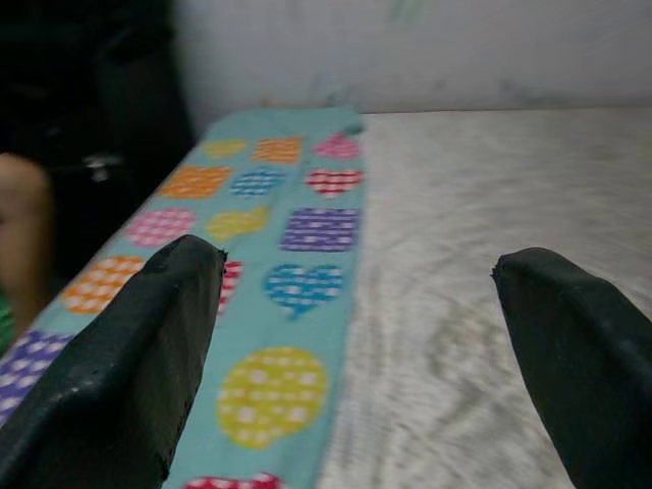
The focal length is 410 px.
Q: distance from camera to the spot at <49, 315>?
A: 24.8 inches
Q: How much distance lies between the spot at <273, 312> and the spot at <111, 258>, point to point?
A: 13.5 inches
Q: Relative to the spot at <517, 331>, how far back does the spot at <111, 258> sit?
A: 25.2 inches
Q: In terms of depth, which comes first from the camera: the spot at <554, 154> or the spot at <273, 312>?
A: the spot at <273, 312>
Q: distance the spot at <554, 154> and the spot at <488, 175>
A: 7.3 inches
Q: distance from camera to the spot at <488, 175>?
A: 34.2 inches
